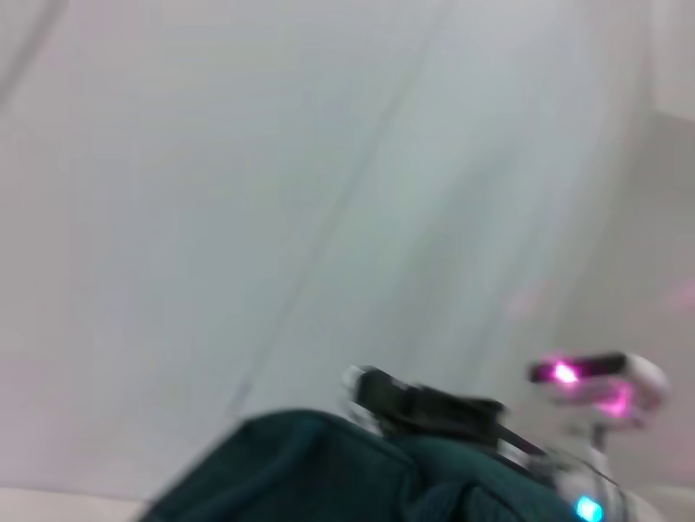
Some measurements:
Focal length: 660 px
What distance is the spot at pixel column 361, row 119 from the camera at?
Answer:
Roughly 69.0 centimetres.
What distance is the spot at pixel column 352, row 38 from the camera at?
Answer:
Roughly 63.6 centimetres.
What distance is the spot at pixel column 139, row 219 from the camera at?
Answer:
Roughly 51.3 centimetres.
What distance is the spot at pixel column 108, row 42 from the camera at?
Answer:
Roughly 44.5 centimetres.
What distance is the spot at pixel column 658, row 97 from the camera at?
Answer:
Roughly 157.7 centimetres.
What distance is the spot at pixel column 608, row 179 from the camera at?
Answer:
Roughly 145.6 centimetres.
